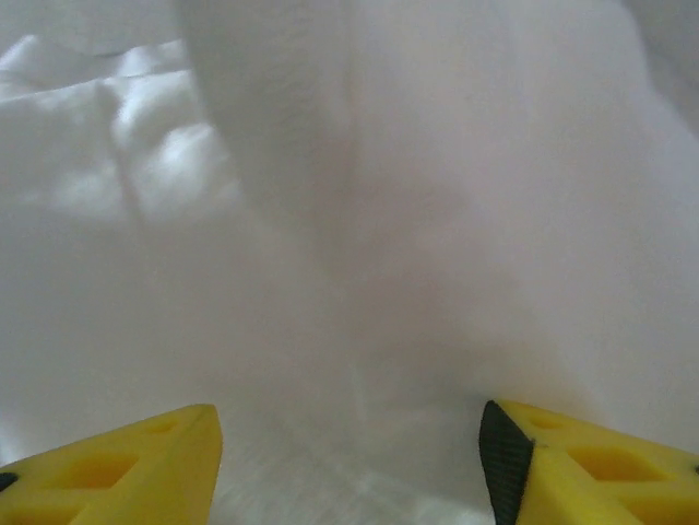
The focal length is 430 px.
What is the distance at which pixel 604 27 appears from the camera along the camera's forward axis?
0.183 m

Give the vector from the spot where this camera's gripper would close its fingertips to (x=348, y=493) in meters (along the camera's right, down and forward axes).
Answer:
(0.000, 0.027, 0.022)

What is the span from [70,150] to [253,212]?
79 mm

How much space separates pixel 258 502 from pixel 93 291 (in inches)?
3.33

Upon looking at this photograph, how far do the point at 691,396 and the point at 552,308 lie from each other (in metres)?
0.044

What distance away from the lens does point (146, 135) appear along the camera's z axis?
164mm

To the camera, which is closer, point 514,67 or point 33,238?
point 33,238

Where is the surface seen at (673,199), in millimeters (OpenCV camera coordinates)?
(116, -23, 150)

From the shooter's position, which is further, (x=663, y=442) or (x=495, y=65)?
(x=495, y=65)

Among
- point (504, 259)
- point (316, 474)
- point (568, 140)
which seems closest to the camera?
point (316, 474)

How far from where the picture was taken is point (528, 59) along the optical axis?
6.95 inches

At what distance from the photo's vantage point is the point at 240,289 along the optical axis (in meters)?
0.139

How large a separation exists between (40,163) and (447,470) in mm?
176

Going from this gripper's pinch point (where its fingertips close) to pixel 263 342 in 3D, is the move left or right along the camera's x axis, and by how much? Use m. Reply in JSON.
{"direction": "left", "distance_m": 0.026}

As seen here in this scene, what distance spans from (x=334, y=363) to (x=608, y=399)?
3.17 inches

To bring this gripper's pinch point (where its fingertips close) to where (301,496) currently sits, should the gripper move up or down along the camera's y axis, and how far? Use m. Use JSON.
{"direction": "down", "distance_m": 0.027}

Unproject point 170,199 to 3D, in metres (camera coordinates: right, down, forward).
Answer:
(-0.062, -0.023, 0.153)

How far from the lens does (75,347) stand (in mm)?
133

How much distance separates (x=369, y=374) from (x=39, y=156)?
14.7 centimetres

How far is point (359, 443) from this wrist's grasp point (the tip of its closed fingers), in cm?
3.0

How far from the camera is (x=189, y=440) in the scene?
3.06 inches

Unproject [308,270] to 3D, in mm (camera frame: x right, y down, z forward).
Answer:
(-12, 2, 139)

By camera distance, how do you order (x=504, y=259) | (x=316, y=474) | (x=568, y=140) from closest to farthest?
(x=316, y=474)
(x=504, y=259)
(x=568, y=140)

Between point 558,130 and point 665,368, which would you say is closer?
point 665,368

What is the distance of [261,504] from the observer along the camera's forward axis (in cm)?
11.4

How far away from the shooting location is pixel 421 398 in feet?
0.398

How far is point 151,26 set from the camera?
188 mm
